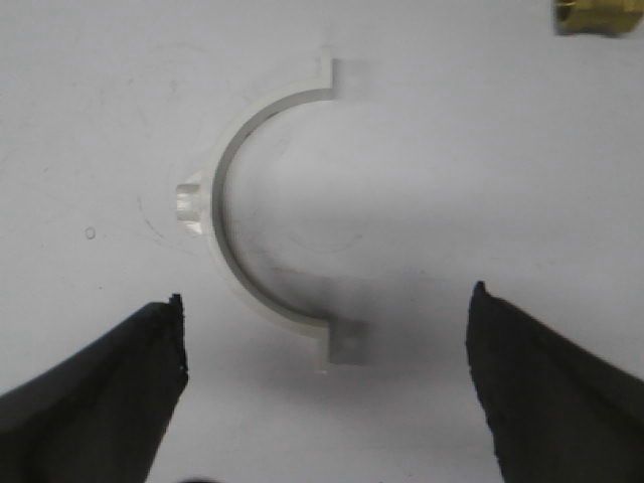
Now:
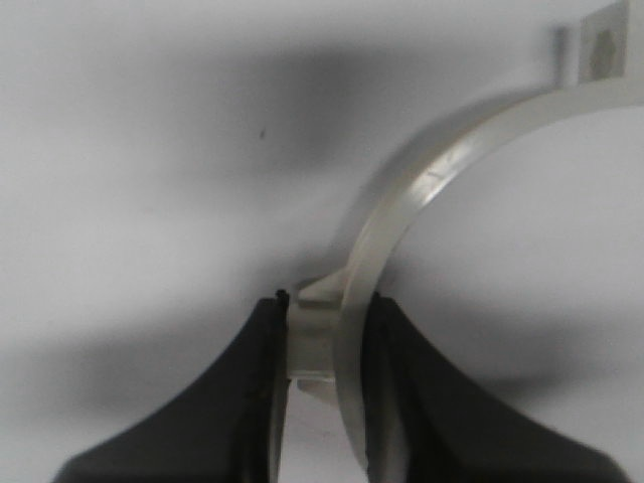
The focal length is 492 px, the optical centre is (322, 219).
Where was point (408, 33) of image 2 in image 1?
out of view
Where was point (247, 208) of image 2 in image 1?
out of view
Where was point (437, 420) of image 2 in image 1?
on the gripper
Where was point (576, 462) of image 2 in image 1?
on the gripper
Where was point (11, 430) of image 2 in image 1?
out of view
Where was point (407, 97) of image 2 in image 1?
out of view
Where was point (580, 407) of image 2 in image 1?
out of view
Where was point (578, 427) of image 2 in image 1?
out of view
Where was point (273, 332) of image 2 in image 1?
on the gripper
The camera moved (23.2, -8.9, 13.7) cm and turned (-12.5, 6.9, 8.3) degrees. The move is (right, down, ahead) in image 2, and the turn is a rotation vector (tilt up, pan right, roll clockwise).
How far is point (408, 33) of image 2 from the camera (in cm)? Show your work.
Match in image 1: out of view, so can't triangulate
Estimated depth ≈ 12.6 cm
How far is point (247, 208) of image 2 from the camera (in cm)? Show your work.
Match in image 1: out of view, so can't triangulate
Estimated depth ≈ 12.8 cm
